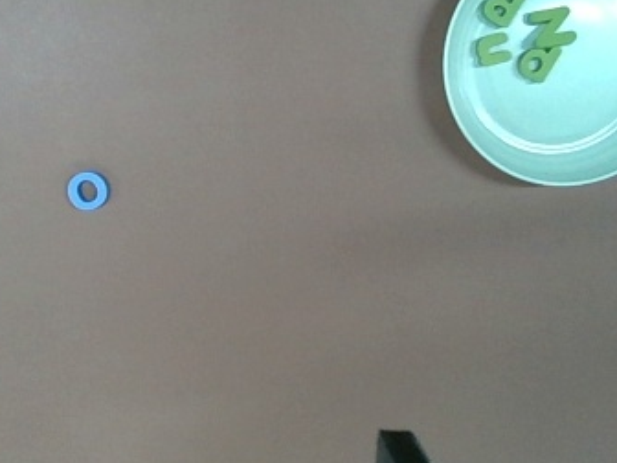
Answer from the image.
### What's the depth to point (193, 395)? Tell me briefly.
Roughly 63.1cm.

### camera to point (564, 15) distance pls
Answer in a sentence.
I'd say 57.5cm.

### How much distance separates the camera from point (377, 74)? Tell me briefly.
Estimated at 58.1cm.

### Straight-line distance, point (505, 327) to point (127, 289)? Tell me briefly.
Roughly 32.7cm.

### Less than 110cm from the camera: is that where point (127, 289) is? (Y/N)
Y

